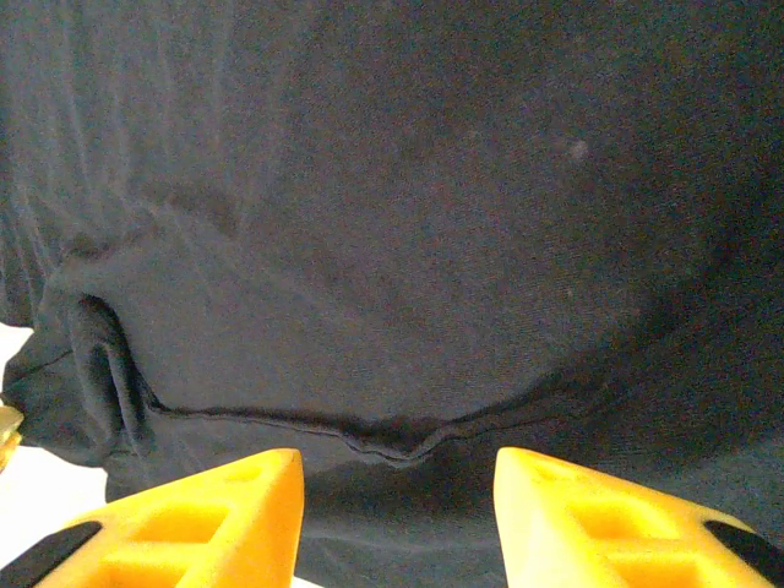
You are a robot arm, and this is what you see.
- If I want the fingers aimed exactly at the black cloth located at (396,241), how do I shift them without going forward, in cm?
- Pointing the fingers straight at the black cloth calls for a shift of 0.1 cm left and 2.0 cm up.
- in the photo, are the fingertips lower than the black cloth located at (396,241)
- Yes.
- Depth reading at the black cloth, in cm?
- The black cloth has a depth from the camera of 15.0 cm.
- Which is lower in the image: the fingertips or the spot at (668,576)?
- The spot at (668,576) is lower in the image.
